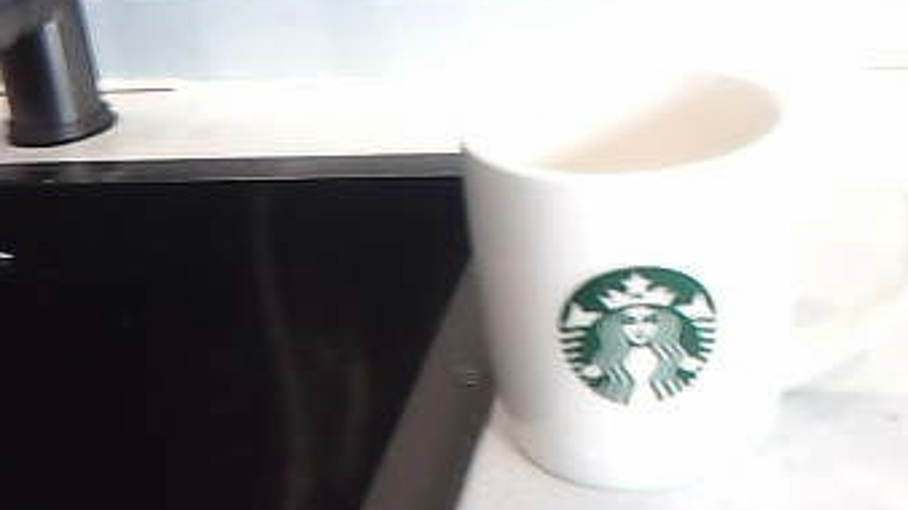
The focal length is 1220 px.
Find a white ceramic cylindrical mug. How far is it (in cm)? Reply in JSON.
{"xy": [638, 216], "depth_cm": 27.9}
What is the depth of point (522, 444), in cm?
33.1
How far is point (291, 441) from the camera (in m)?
0.54
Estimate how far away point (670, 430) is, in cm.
30.8
